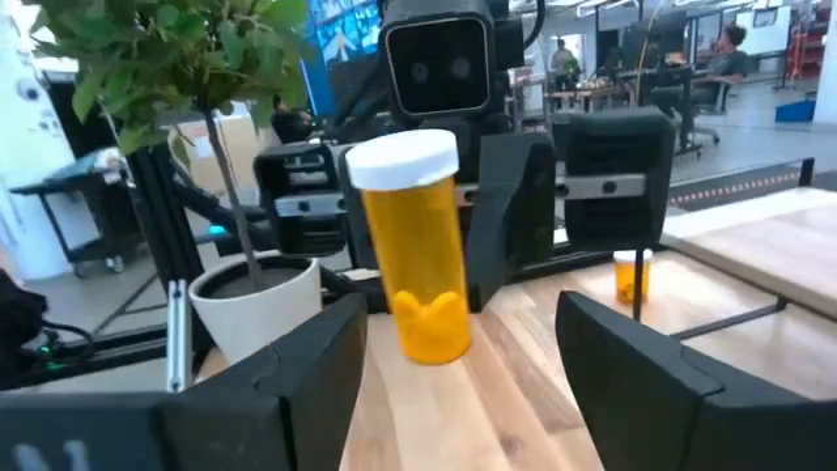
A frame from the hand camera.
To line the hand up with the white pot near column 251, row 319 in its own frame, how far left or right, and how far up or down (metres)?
0.181 m to the left and 0.169 m down
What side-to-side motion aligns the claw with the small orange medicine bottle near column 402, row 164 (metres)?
0.015 m to the left
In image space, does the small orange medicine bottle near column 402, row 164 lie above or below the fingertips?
above
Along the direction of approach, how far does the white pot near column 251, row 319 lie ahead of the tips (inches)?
10.5 in
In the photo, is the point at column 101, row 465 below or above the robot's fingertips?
below
